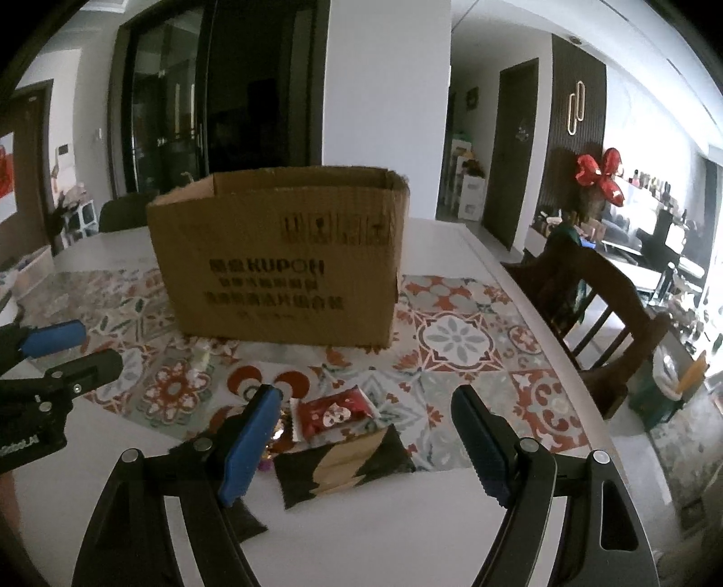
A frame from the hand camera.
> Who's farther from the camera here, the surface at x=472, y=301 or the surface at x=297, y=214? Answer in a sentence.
Between the surface at x=472, y=301 and the surface at x=297, y=214, the more distant from the lens is the surface at x=472, y=301.
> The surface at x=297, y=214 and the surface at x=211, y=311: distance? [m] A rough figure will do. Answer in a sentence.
The surface at x=297, y=214 and the surface at x=211, y=311 are 0.13 meters apart.
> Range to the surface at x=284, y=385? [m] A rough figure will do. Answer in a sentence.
Measured from the camera, the surface at x=284, y=385 is 0.23 meters away.
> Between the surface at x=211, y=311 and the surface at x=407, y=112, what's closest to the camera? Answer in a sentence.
In the comparison between the surface at x=211, y=311 and the surface at x=407, y=112, the closer to the camera is the surface at x=211, y=311.
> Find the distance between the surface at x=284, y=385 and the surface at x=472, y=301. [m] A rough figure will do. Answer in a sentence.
Measured point to point, the surface at x=284, y=385 and the surface at x=472, y=301 are 0.26 meters apart.
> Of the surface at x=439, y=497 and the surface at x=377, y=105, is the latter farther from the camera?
yes
